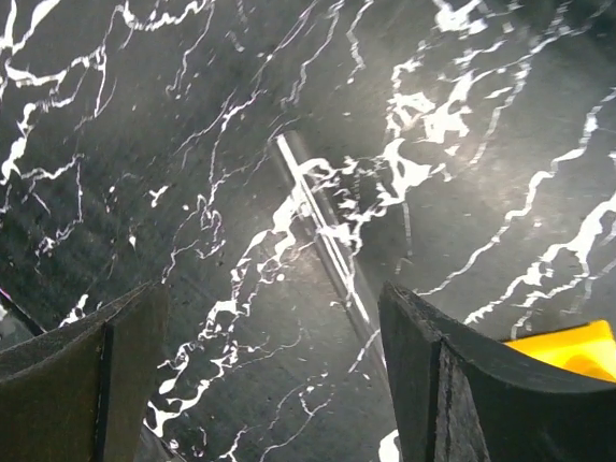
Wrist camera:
Input: delta depth the point at (217, 389) vs the point at (419, 74) in m? Leave out the unit.
Output: 0.048
Input: Quick one: the point at (155, 428) nearer the lens than the point at (467, 261)?
Output: No
Input: Estimate the distance between the camera and the point at (375, 306). Use m. Leave out the unit.
Output: 0.276
Input: The point at (151, 313) is how far from the camera in m? Leave out the unit.
Output: 0.131
Input: From the point at (467, 261), how far is the point at (151, 313) in m? Leave out the unit.
Output: 0.189
Input: Camera-to-point at (163, 283) range in m? Leave out the unit.
Output: 0.296
